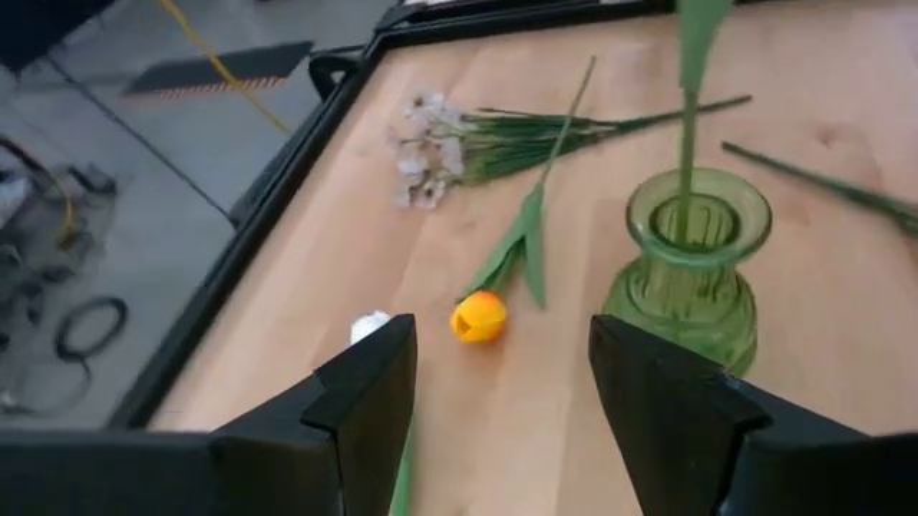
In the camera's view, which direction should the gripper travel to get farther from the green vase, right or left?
Left
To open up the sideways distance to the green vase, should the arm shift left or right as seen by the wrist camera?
Left
